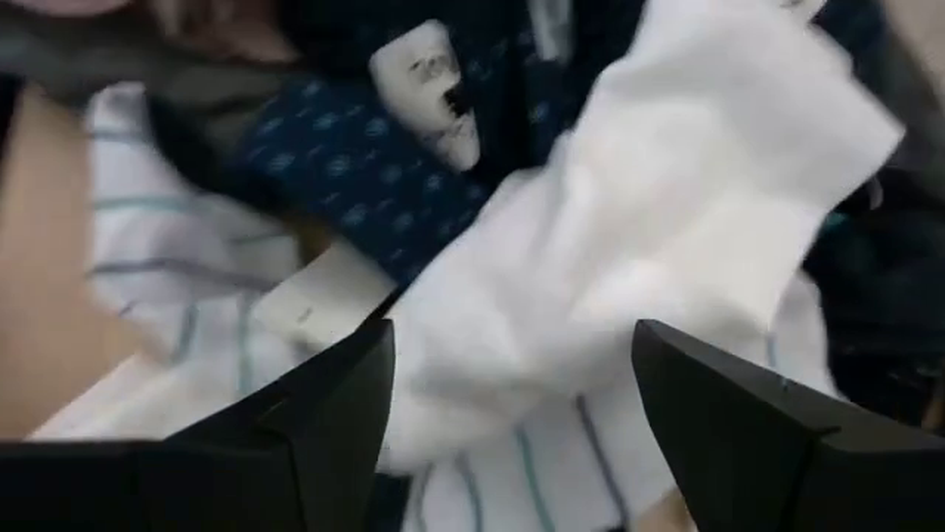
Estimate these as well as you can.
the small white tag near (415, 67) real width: 1 in
